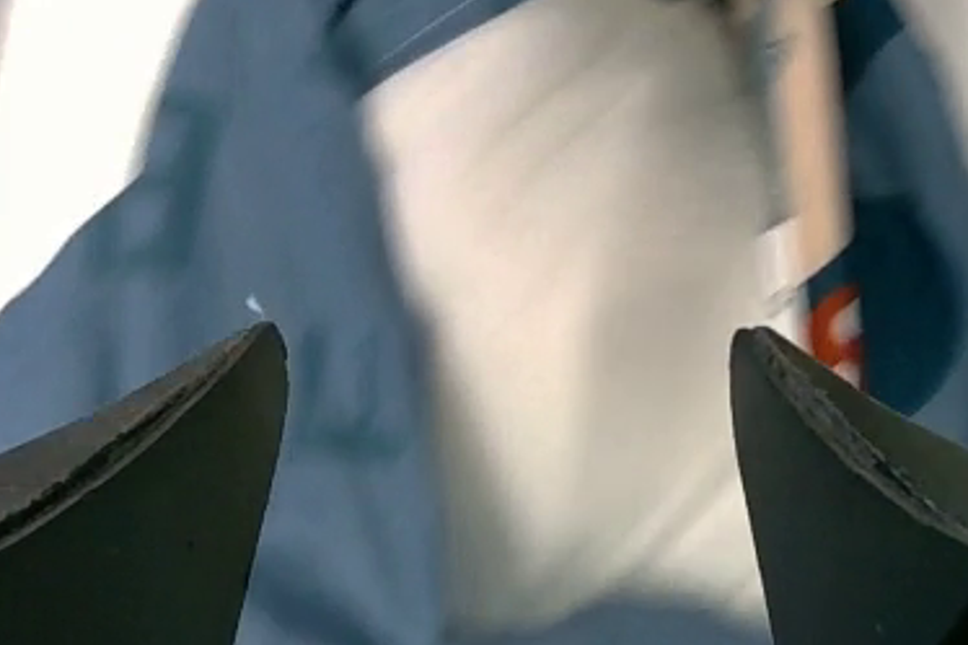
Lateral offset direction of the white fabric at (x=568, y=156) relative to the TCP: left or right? right
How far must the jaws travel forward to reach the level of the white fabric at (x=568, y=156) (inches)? roughly 5.5 in
